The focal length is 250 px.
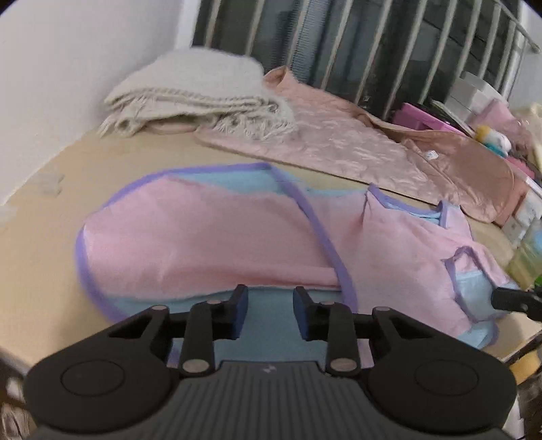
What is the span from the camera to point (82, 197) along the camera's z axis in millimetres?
216

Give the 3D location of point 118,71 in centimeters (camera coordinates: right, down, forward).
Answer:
(-31.8, -33.2, 38.3)

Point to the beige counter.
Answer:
(50, 237)

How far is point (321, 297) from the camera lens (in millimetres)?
187

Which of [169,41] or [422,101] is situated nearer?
[169,41]

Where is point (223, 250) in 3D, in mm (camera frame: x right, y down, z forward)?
(-38, 17, 204)

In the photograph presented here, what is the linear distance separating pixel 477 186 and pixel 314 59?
0.644m

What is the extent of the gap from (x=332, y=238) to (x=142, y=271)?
6.85 inches

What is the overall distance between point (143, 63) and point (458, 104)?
102.7 cm

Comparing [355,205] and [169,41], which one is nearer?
[355,205]

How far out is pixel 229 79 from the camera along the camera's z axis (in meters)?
0.390

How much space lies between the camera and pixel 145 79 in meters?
0.343

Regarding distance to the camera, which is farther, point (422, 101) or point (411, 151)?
point (422, 101)

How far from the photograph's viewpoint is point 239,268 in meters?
0.191

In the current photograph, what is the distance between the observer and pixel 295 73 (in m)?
0.739

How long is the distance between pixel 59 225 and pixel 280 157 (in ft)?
0.990

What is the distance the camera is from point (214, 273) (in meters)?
0.184

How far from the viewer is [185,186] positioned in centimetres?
26.3
